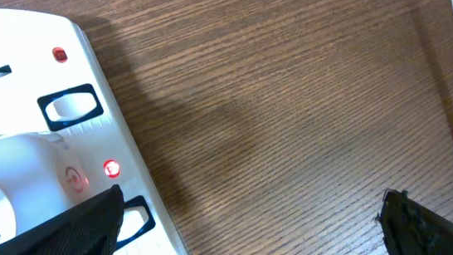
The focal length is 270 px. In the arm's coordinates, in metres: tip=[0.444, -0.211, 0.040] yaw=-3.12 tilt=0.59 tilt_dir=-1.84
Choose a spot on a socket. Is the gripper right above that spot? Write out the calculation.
Socket: at (40, 123)
Where the gripper would land: (235, 182)
Offset right in the picture: about -0.083 m
Offset up in the picture: about 0.029 m
Picture right, in the arm's axes = (cos(yaw), sin(yaw)) = (cos(-3.12), sin(-3.12)) = (-1.000, -0.022)
Picture up, in the arm's axes = (-sin(yaw), cos(yaw)) = (0.022, -1.000)
Move = offset right * picture right + offset up * picture up = -0.083 * (-1.000, -0.022) + 0.029 * (0.022, -1.000) = (0.084, -0.027) m
Target = tip + move = (0.444, -0.211) + (0.084, -0.027) = (0.528, -0.238) m
Distance to move = sqrt(0.084^2 + (-0.027)^2) = 0.088 m
Lined up (within 0.02 m)? 0.088 >= 0.02, so no
